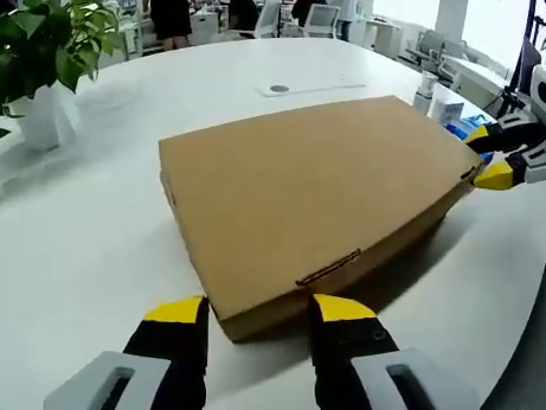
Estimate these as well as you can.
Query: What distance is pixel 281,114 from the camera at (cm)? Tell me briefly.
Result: That's 21.2 cm.
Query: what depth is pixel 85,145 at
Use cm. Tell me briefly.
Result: Somewhere near 33.8 cm.
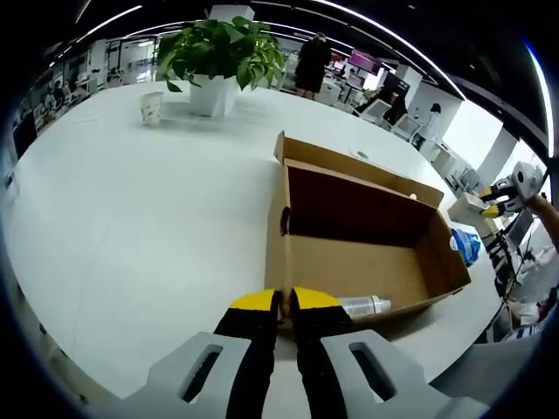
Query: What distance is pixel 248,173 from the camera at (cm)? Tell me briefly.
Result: That's 31.8 cm.
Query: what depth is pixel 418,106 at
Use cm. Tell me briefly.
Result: Somewhere near 442.1 cm.
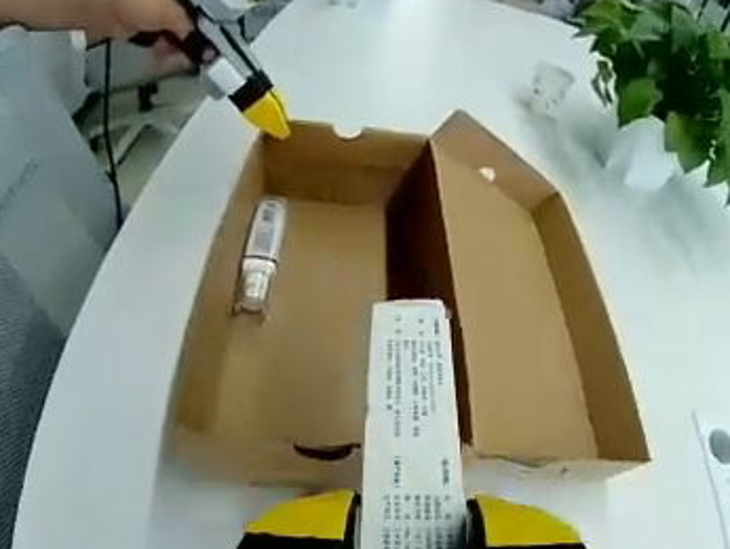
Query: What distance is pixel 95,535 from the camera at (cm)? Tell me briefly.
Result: That's 21.4 cm.
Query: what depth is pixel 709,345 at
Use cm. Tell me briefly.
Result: Somewhere near 40.2 cm.
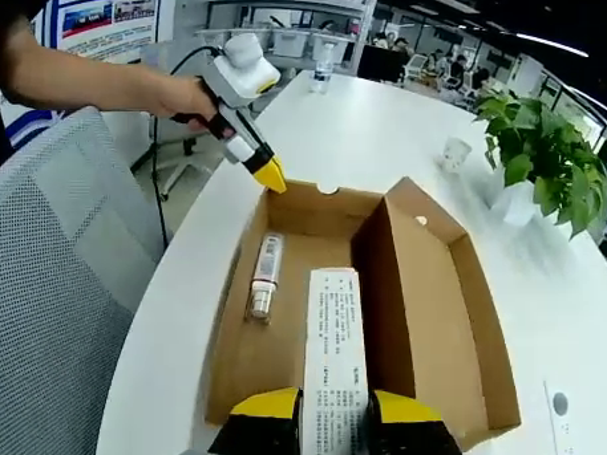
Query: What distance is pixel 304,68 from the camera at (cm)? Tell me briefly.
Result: That's 193.7 cm.
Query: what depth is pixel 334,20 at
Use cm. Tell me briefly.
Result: Somewhere near 310.2 cm.
